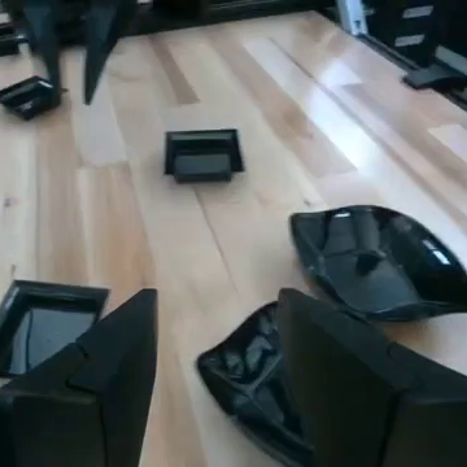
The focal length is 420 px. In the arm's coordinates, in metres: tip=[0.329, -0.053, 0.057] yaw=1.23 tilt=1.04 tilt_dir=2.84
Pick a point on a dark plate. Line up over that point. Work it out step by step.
Dark plate: at (379, 263)
Going straight down, the gripper lands at: (224, 434)
Error right in the image ≈ 0.095 m
Error up in the image ≈ 0.087 m
Image right, in the arm's axes = (cos(yaw), sin(yaw)) = (cos(1.23), sin(1.23)) = (0.334, 0.942)
Image up, in the arm's axes = (-sin(yaw), cos(yaw)) = (-0.942, 0.334)
Move = error right · image right + error up · image up = 0.095 · (0.334, 0.942) + 0.087 · (-0.942, 0.334) = (-0.050, 0.119) m
Target = tip + move = (0.329, -0.053) + (-0.050, 0.119) = (0.279, 0.066) m
Length of the move = √((-0.050)² + 0.119²) = 0.129 m
Lined up before the move (within 0.02 m)? 0.129 ≥ 0.02, so no
